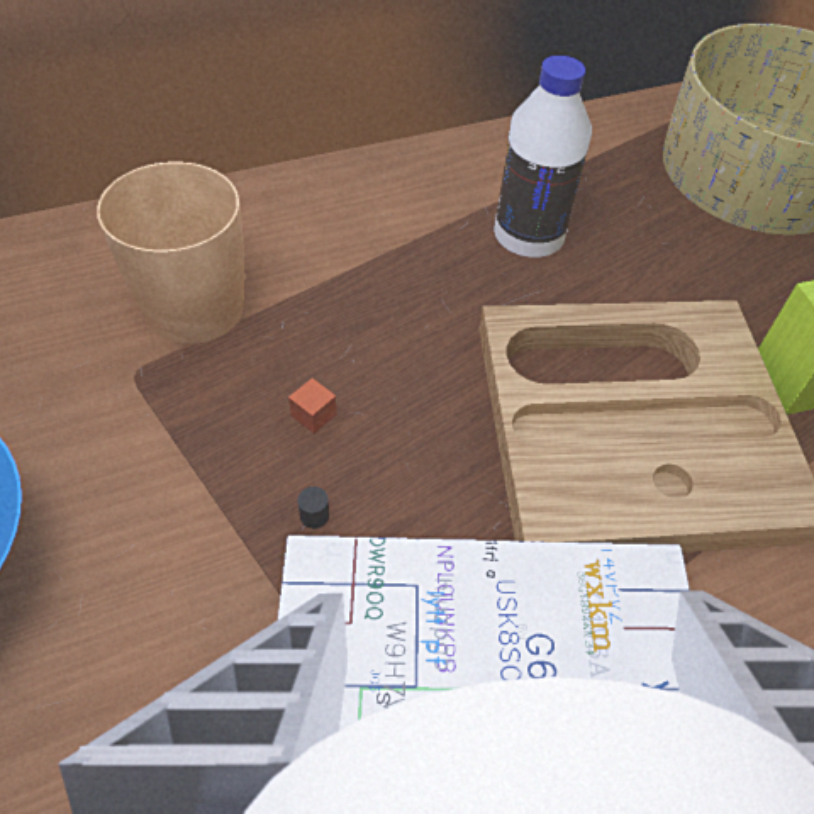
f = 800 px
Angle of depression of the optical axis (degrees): 54°
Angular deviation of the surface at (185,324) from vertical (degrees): 8°
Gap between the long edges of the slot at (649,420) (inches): 1.4 in
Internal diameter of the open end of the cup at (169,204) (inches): 3.4 in
